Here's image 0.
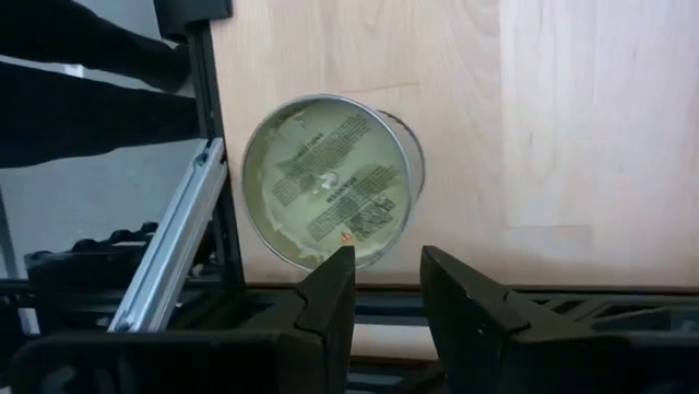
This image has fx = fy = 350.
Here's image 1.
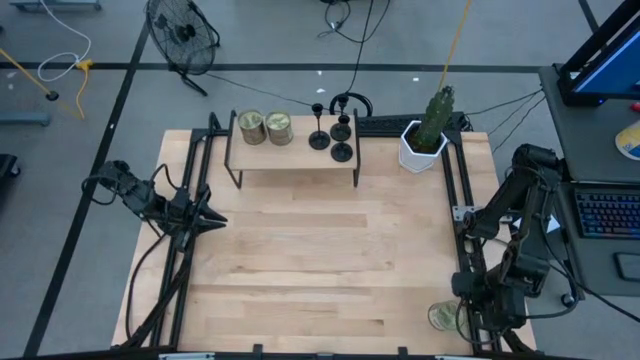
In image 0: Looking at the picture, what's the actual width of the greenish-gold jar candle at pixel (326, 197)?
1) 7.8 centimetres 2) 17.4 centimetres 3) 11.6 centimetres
1
